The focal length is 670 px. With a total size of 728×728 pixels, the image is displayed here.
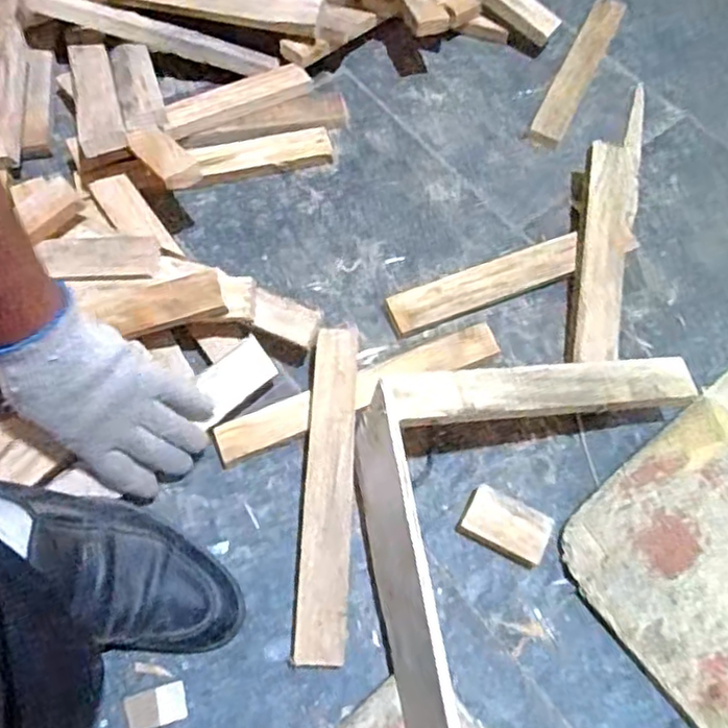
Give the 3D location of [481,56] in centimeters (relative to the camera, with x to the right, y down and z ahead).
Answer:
(14.8, -38.9, 84.4)

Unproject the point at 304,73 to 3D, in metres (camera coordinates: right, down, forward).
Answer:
(-0.070, -0.337, 0.765)

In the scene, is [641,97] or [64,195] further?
[641,97]

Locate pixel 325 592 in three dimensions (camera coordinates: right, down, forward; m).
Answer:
(-0.030, 0.180, 0.533)

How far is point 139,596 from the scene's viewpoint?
0.50 m

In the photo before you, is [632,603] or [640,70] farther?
[640,70]

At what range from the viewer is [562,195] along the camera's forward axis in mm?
756

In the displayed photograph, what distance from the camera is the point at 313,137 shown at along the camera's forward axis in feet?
2.42

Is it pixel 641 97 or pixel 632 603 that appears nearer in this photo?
pixel 632 603

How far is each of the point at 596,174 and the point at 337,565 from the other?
0.49m

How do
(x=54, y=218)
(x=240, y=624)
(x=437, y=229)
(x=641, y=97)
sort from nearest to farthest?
(x=240, y=624) < (x=54, y=218) < (x=437, y=229) < (x=641, y=97)

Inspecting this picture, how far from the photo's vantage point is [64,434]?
0.49 meters

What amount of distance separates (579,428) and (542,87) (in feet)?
1.44

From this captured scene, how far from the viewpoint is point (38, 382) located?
0.46m

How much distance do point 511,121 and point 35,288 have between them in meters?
0.59

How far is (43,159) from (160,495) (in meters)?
0.41

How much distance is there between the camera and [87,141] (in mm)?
627

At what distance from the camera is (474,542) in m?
0.58

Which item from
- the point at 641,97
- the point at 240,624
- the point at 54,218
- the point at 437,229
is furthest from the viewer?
the point at 641,97

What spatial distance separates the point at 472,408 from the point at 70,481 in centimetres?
33.2

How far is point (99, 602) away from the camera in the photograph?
0.49 m

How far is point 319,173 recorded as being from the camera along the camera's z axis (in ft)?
2.45

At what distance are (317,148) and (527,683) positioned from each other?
1.820 feet
